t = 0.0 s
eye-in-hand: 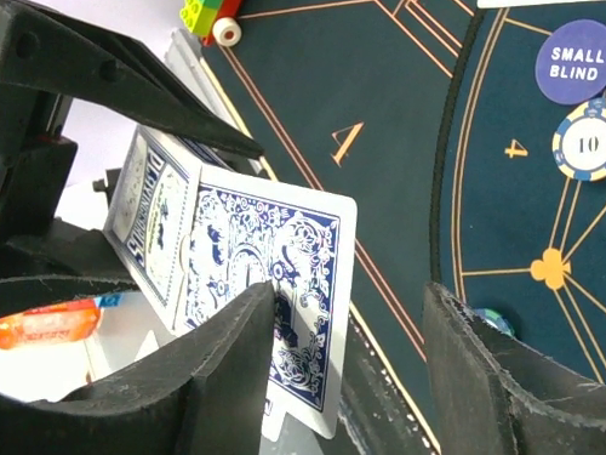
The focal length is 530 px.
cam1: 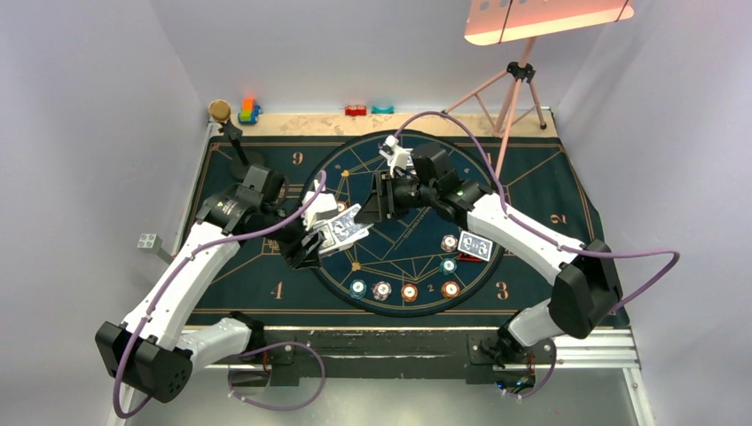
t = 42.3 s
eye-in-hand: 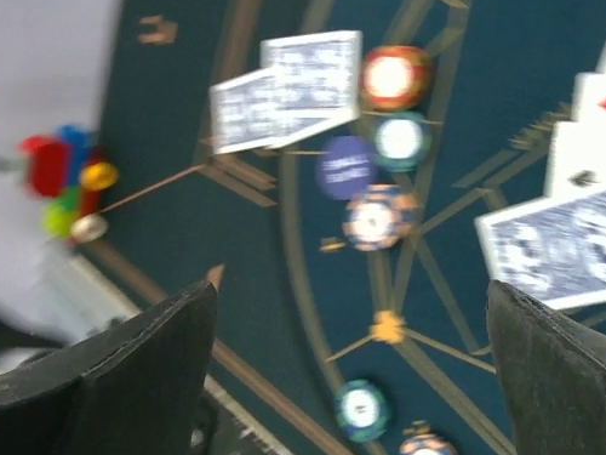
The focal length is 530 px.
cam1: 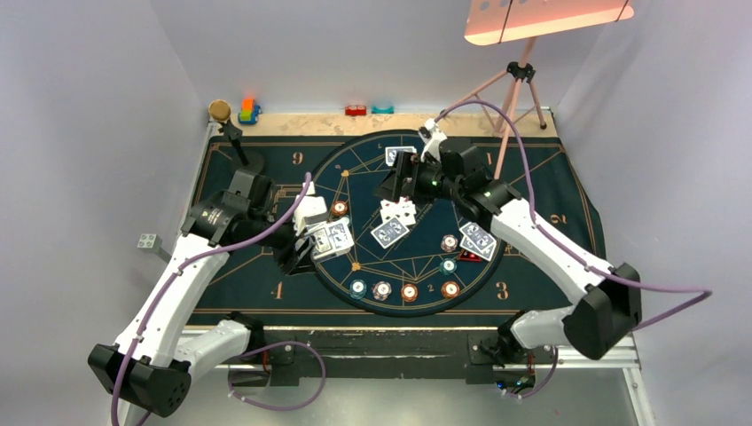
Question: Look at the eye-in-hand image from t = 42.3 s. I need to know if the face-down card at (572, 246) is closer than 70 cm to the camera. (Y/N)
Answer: Y

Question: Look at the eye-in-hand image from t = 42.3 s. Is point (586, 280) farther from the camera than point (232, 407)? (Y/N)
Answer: N

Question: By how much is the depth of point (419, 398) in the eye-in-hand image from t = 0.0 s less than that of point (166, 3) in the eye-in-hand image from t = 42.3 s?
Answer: 16.7 cm

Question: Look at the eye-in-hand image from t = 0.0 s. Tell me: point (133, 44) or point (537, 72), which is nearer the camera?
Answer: Point (133, 44)

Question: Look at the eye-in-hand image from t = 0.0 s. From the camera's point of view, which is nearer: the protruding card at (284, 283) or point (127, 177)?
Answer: The protruding card at (284, 283)

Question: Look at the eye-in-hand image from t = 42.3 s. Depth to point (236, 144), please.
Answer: 48.2 cm

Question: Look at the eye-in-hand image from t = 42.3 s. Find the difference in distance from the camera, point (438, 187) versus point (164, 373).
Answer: 23.1 cm

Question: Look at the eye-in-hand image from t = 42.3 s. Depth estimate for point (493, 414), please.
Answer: 31.9 cm

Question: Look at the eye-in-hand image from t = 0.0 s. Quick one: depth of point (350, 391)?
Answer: 44.3 cm

